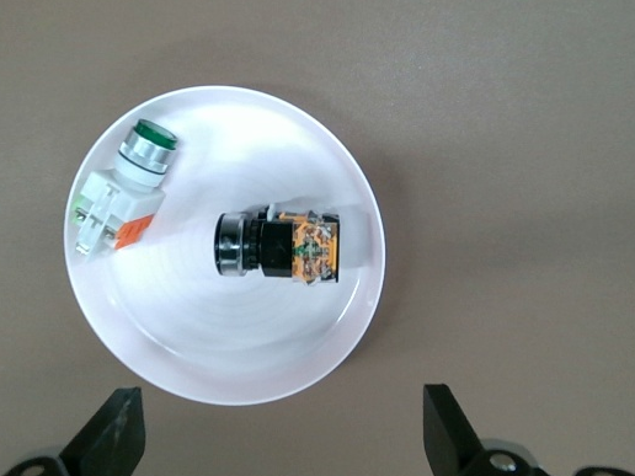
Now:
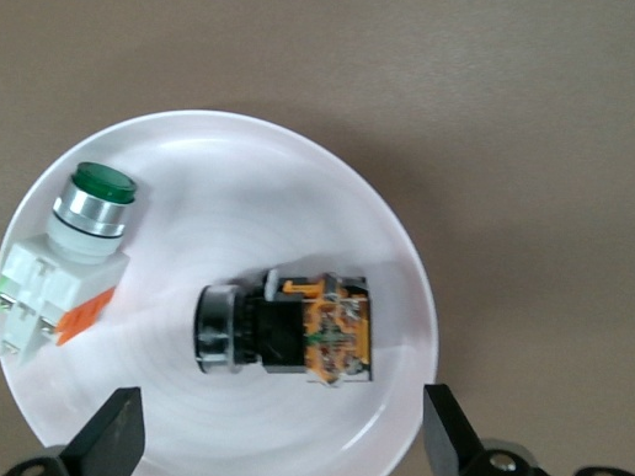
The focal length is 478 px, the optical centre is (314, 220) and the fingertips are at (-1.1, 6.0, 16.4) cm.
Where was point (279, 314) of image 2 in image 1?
[276, 231]
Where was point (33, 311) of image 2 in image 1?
[101, 222]
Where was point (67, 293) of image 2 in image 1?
[126, 209]
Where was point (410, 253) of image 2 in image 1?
[371, 200]
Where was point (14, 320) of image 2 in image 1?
[86, 228]
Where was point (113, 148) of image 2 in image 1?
[162, 110]
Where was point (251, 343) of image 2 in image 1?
[255, 252]
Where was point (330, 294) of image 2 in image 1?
[312, 219]
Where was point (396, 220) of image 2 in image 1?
[364, 176]
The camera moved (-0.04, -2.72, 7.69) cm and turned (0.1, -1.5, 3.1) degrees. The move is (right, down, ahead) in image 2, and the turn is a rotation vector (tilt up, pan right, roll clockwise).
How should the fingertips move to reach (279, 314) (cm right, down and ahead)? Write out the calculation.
In image 1: (276, 231)
Lens distortion: small
Corrected for the turn = (276, 231) rotated by (-0.1, 1.5, -3.1) degrees = (289, 234)
Parallax in y = 234 - 314 = -80 px
Pixels from centre = 234 - 220 = 14 px
Depth = (focal length * move down - pixels from centre * move ahead) / parallax = (478 * (-2.72) - 14 * 7.69) / (-80) = (-1300.16 - 107.66) / (-80) = -1407.82 / (-80) = 17.6 cm
Right of the camera = (x - centre x) * depth / focal length = (279 - 314) * 17.6 / 478 = -1.3 cm
Down from the camera = (y - centre y) * depth / focal length = (314 - 220) * 17.6 / 478 = 3.5 cm
Offset = (right, down, depth) - fingertips = (-1.3, 3.5, 17.6) - (-1.1, 6.0, 16.4) = (-0.2, -2.5, 1.2) cm
If I closed now, would that point be between the fingertips? no
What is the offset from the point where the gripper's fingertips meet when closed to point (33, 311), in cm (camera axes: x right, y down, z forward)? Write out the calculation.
In image 1: (101, 222)
Lens distortion: small
Corrected for the turn = (101, 222) rotated by (-0.1, 1.5, -3.1) degrees = (116, 234)
Parallax in x = 116 - 33 = 83 px
Pixels from centre = 116 - 314 = -198 px
Depth = (focal length * move right - pixels from centre * move ahead) / parallax = (478 * (-0.04) - (-198) * 7.69) / 83 = (-19.12 - (-1522.62)) / 83 = 1503.5 / 83 = 18.1 cm
Right of the camera = (x - centre x) * depth / focal length = (33 - 314) * 18.1 / 478 = -10.6 cm
Down from the camera = (y - centre y) * depth / focal length = (311 - 220) * 18.1 / 478 = 3.4 cm
Offset = (right, down, depth) - fingertips = (-10.6, 3.4, 18.1) - (-1.1, 6.0, 16.4) = (-9.5, -2.6, 1.7) cm
If I closed now, would that point be between the fingertips? no
